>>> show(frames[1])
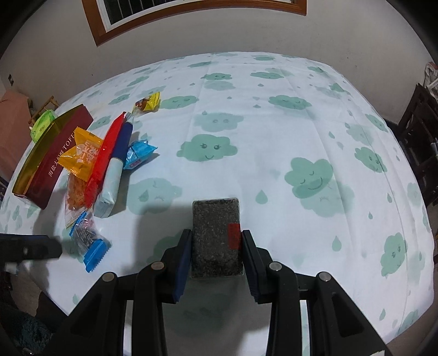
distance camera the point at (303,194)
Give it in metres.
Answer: 0.147
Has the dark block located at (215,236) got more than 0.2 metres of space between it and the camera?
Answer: no
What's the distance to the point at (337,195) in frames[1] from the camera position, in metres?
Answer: 0.141
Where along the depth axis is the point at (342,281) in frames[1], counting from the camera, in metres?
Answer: 0.098
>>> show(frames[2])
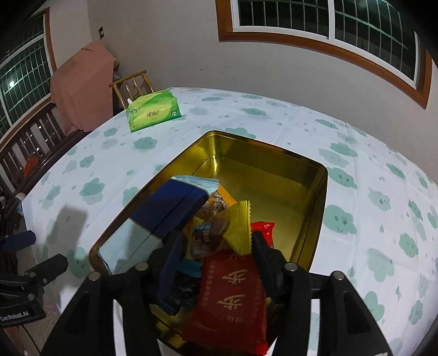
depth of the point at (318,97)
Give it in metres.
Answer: 0.809
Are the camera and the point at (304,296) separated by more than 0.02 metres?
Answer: yes
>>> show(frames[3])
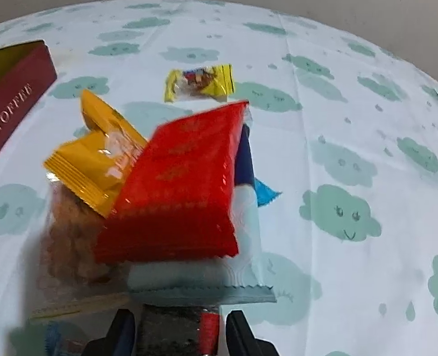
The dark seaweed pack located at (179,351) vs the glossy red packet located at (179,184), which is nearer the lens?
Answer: dark seaweed pack
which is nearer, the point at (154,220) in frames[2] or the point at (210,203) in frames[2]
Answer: point at (154,220) in frames[2]
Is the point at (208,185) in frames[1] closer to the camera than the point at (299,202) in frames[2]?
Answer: yes
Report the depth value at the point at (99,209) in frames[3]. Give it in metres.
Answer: 0.120
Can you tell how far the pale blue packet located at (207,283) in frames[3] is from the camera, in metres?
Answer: 0.102
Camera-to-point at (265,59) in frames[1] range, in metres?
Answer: 0.354
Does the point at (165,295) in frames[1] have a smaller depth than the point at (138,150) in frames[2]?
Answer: yes
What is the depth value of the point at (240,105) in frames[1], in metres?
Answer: 0.230
